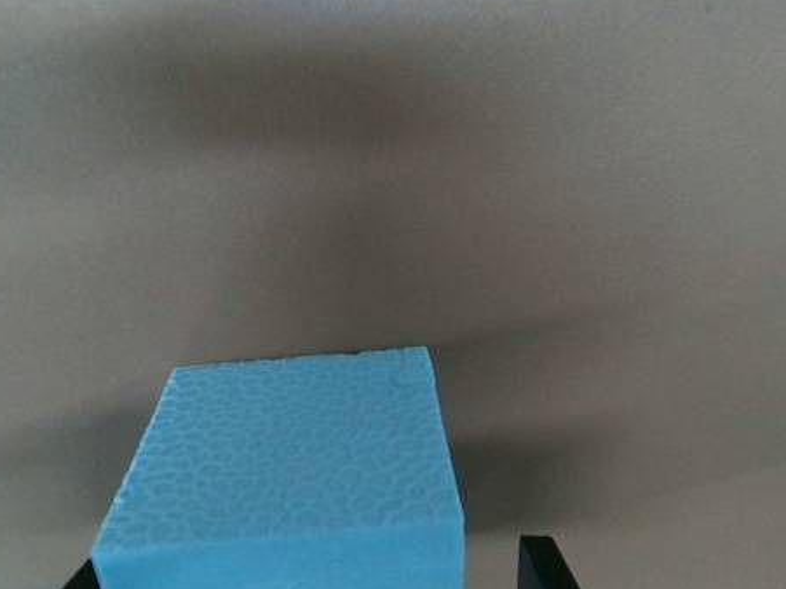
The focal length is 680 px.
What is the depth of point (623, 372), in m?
0.165
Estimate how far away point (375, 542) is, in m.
0.110
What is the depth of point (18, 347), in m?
0.155
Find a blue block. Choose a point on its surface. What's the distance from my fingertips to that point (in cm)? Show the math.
Where the fingertips would meet: pixel (334, 552), depth ≈ 16.4 cm
Blue block: pixel (279, 546), depth ≈ 10.8 cm
Forward = object depth - fingertip depth = 10.8 - 16.4 = -5.6 cm
Right of the fingertips ≈ -0.5 cm
Down from the fingertips ≈ -2.2 cm
Straight-line distance = sqrt(forward^2 + right^2 + down^2) = sqrt((-5.6)^2 + (-0.5)^2 + (-2.2)^2) = 6.0 cm
